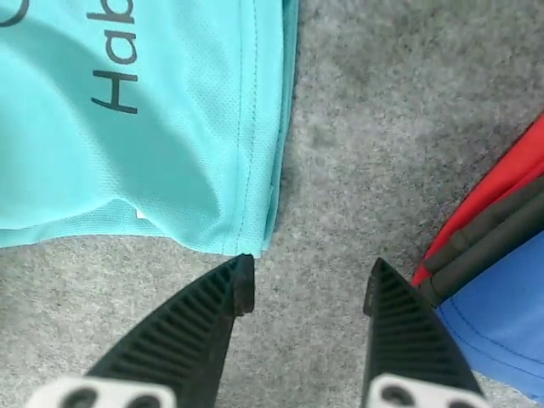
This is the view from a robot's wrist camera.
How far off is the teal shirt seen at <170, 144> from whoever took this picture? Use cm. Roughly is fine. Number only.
18
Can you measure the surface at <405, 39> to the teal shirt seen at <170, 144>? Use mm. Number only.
112
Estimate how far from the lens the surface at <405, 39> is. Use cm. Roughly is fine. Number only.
16
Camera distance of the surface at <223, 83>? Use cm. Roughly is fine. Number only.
17
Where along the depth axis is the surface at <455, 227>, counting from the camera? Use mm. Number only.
190
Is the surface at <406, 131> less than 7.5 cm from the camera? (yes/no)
No.
